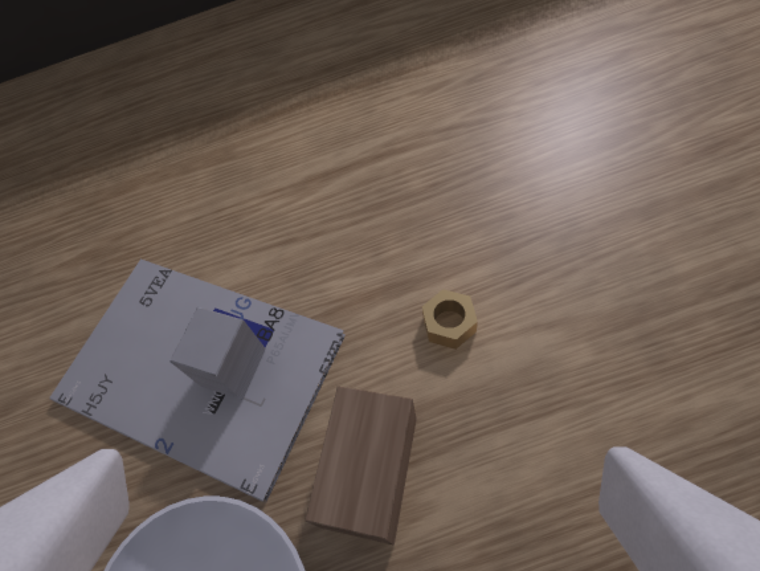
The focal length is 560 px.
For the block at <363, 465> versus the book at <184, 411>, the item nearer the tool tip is the block.
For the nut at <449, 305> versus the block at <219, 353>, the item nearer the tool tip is the block.
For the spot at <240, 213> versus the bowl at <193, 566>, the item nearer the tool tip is the bowl at <193, 566>.
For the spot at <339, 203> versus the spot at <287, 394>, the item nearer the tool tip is the spot at <287, 394>.
